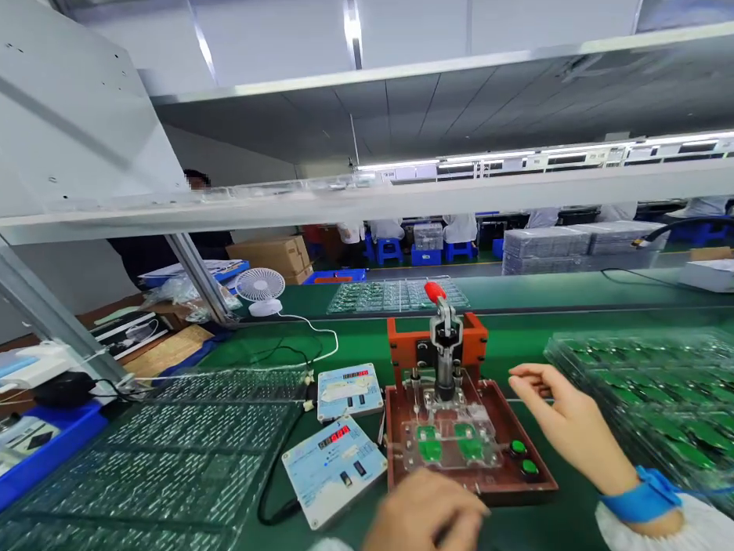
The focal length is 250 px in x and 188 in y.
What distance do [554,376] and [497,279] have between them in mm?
994

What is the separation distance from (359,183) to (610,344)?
0.660 m

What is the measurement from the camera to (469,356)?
31.3cm

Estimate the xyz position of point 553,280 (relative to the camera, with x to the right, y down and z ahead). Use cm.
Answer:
(87.0, 2.7, 108.6)

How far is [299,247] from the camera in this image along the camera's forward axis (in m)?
2.444

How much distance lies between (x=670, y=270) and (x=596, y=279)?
28.6 centimetres

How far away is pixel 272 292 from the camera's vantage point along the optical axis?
953 millimetres

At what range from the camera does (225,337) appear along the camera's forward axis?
909 mm

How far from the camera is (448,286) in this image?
99.3cm

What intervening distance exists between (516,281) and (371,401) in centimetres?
101.5

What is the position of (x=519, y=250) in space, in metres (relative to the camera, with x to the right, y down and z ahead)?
(1.356, -0.291, 2.078)

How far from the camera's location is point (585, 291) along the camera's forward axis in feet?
3.407

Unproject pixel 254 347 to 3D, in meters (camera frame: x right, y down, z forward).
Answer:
(-0.357, 0.309, 0.820)

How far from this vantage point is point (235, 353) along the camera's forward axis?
0.796 metres

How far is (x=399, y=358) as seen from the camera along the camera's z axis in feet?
1.040

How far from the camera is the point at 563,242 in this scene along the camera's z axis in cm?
201.1

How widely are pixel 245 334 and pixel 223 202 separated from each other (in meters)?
0.769
